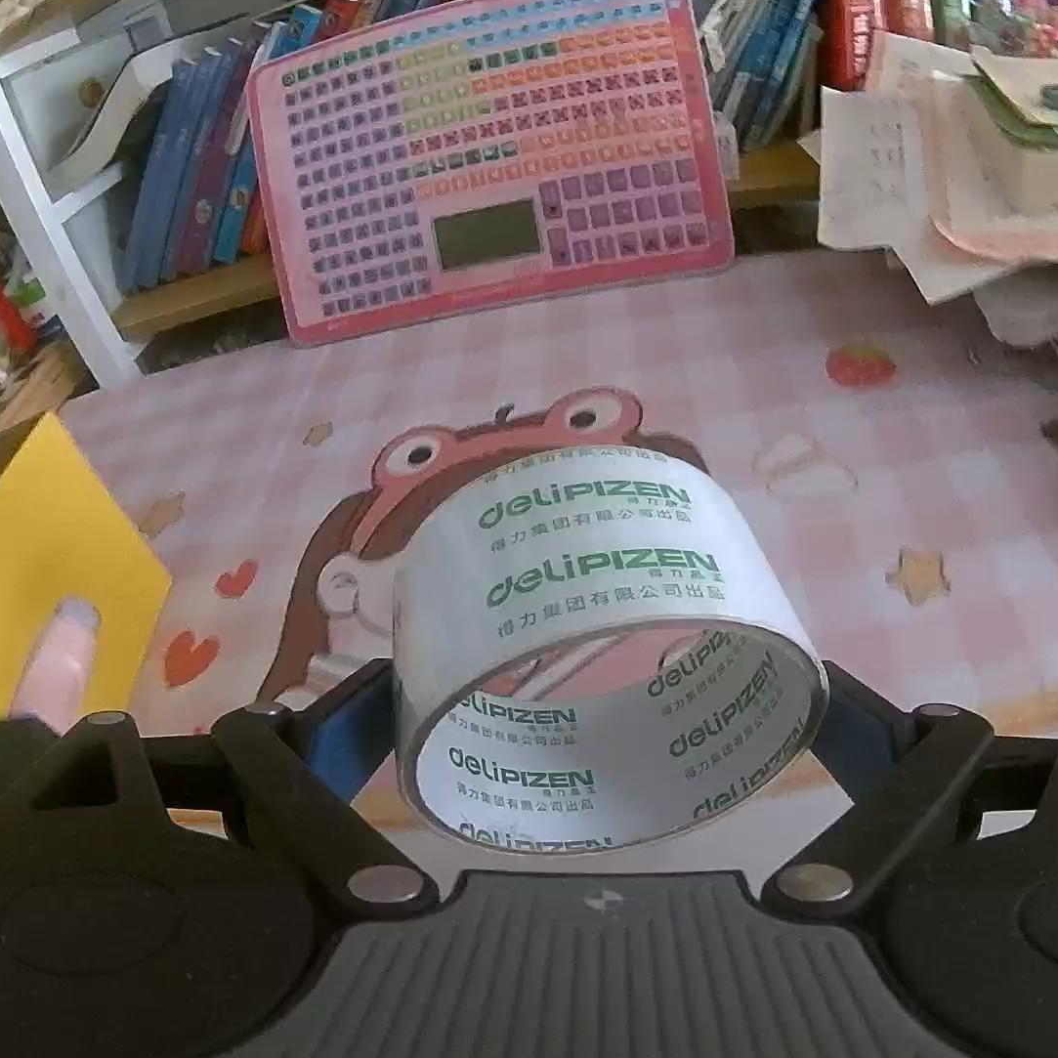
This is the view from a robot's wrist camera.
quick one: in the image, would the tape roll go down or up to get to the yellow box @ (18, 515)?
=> up
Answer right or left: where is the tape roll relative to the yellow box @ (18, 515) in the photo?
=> right
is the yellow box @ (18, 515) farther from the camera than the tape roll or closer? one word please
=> farther
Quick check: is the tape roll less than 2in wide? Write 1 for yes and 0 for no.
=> 0
